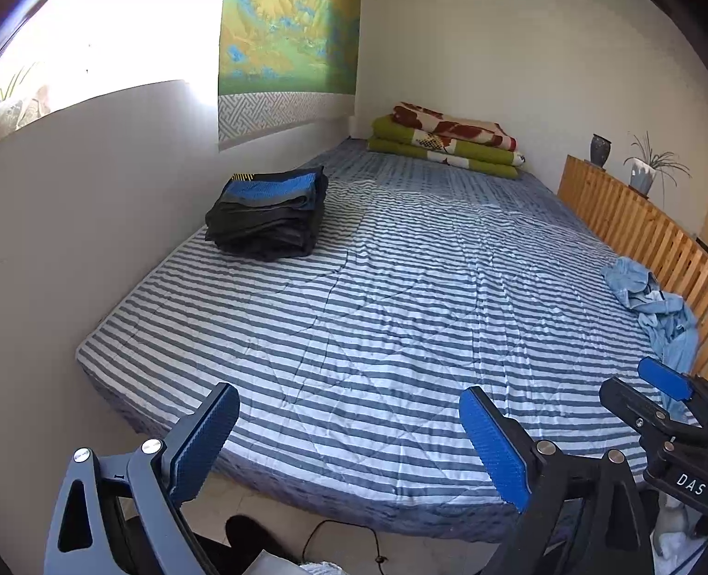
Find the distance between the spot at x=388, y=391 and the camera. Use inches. 14.3
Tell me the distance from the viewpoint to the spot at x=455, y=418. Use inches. 12.9
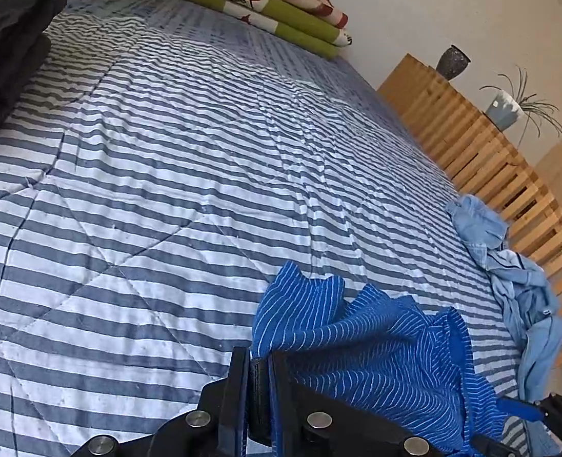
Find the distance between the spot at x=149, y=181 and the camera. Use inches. 10.8
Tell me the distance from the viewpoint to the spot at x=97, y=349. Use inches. 6.4
